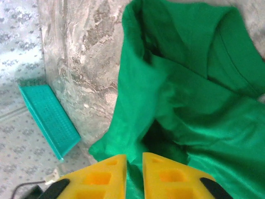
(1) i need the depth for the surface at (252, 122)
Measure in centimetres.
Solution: 13.4 cm
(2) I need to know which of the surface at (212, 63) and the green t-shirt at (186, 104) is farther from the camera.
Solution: The green t-shirt at (186, 104)
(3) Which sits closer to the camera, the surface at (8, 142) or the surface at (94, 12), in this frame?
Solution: The surface at (94, 12)
